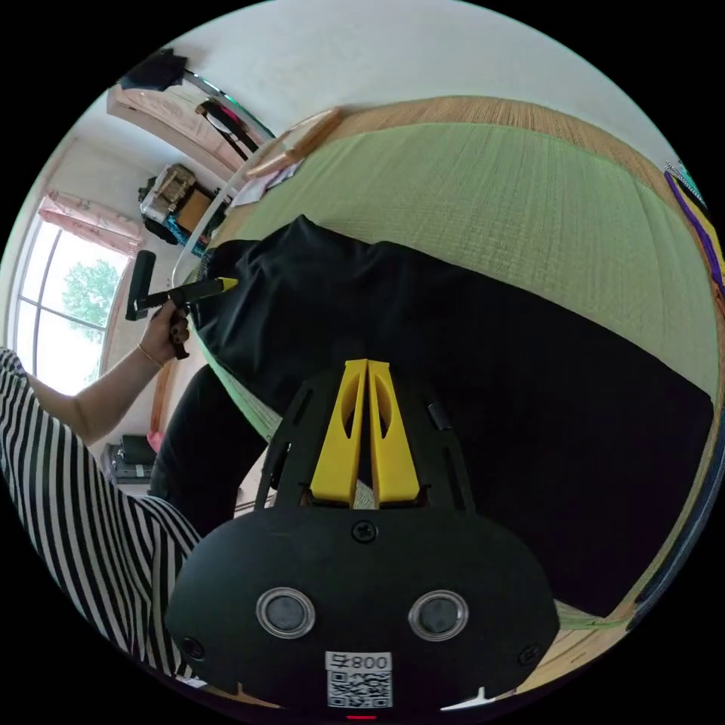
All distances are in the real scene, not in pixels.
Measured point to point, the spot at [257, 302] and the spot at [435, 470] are 391 mm apart.
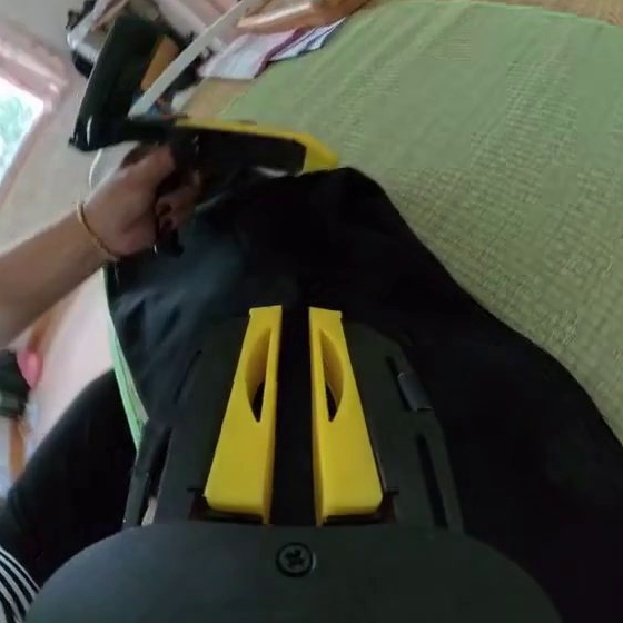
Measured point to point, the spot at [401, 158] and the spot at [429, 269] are 139 mm apart.
